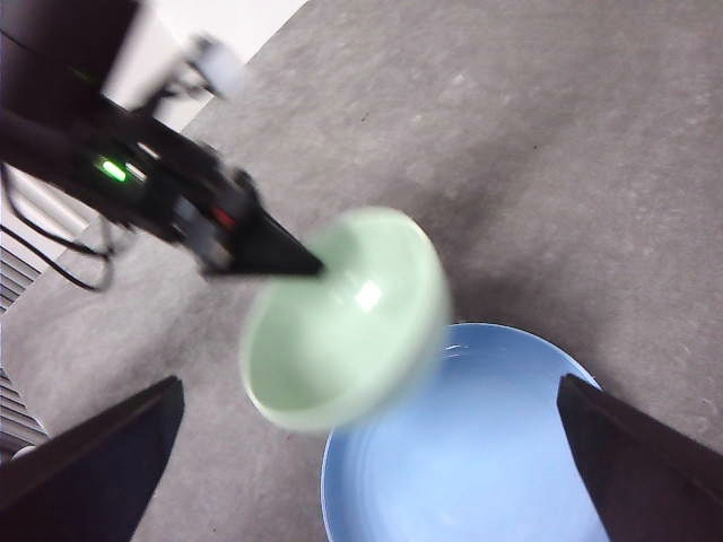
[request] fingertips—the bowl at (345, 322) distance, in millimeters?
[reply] I estimate 231 mm.
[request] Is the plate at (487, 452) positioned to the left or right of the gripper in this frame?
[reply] Right, I think.
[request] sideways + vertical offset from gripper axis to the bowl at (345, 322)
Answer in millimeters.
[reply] In the gripper's frame, pointing the fingers straight at the bowl at (345, 322) calls for a shift of 18 mm to the left and 90 mm down.
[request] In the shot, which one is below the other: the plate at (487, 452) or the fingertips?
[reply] The plate at (487, 452) appears below the fingertips in the shot.
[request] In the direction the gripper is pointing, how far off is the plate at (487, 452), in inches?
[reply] I'd say 6.8 in.
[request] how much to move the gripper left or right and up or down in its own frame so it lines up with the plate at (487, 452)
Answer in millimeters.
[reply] It's 79 mm to the right and 169 mm down.
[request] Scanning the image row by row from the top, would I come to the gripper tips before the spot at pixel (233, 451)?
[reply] Yes.
